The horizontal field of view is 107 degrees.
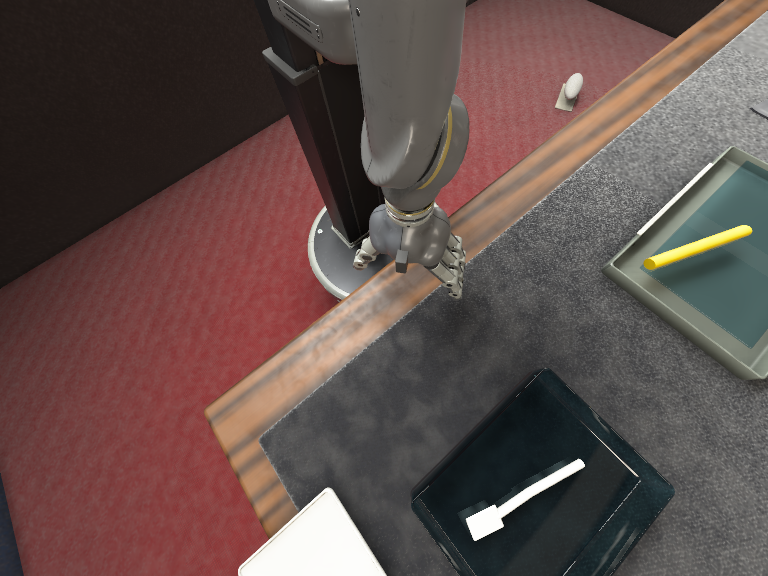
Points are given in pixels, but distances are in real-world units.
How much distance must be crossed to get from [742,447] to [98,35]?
2.23m

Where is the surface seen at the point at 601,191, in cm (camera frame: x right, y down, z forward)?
(49.4, -21.9, 65.3)

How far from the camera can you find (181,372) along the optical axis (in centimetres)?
129.6

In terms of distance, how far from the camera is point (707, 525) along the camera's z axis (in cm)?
42.7

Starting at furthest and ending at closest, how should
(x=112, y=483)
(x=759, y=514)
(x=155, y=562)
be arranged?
(x=112, y=483), (x=155, y=562), (x=759, y=514)

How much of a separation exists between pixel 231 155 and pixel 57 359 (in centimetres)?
136.8

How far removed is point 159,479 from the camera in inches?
45.01

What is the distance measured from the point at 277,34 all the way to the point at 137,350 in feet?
4.83

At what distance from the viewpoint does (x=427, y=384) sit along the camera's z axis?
0.53 metres

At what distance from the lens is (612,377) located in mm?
509

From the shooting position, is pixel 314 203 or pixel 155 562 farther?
pixel 314 203

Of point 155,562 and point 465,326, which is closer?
point 465,326

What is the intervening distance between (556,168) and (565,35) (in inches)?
82.24

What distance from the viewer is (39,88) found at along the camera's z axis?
1.14 metres

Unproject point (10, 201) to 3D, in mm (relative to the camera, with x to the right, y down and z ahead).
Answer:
(-1710, -396, 1316)

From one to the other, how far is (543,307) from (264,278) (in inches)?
50.02

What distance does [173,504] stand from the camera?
1.11 m

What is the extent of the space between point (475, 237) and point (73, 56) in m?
1.72

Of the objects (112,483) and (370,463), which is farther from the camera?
(112,483)

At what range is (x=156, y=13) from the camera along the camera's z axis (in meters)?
1.20

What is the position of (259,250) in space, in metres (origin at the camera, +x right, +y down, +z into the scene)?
(-0.652, -0.197, 1.506)

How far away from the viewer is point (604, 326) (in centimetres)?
54.3

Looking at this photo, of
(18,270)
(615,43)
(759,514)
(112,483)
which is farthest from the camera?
(615,43)
